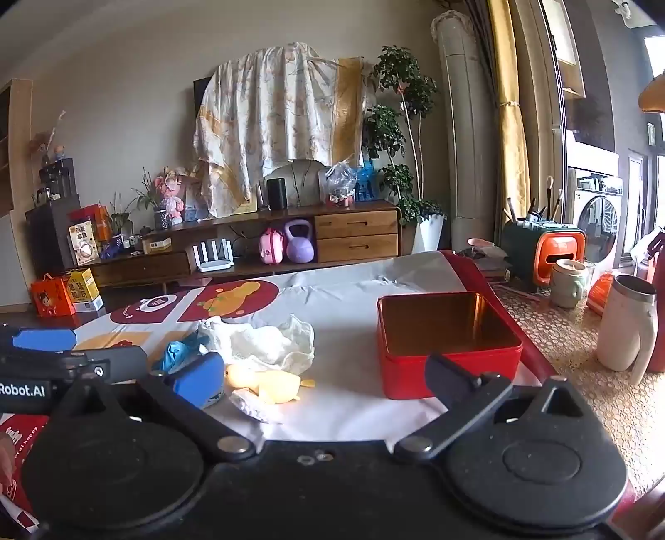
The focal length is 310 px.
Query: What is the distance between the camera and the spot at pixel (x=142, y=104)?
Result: Maybe 1727mm.
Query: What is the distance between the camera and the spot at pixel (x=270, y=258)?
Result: Maybe 1881mm.
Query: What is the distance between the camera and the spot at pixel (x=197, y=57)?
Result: Maybe 1635mm.
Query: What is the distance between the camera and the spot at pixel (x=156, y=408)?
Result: Maybe 69mm.
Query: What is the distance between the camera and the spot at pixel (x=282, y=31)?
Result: Maybe 1588mm.
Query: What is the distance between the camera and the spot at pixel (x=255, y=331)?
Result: Maybe 425mm.
